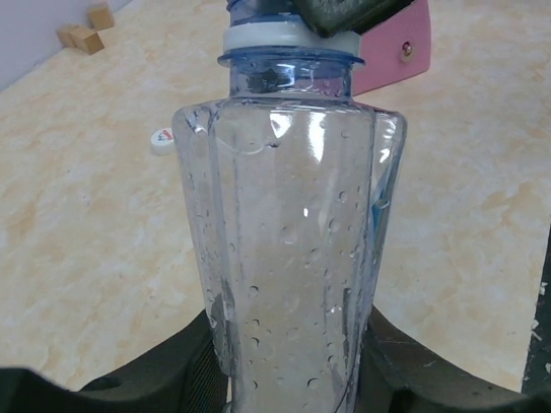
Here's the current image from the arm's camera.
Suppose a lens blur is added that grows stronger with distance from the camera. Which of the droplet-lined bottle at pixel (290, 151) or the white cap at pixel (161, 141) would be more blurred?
the white cap
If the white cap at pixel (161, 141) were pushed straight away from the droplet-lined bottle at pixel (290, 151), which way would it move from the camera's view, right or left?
left
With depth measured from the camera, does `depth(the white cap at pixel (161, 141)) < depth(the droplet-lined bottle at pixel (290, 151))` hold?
no
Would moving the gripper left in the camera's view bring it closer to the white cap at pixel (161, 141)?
yes
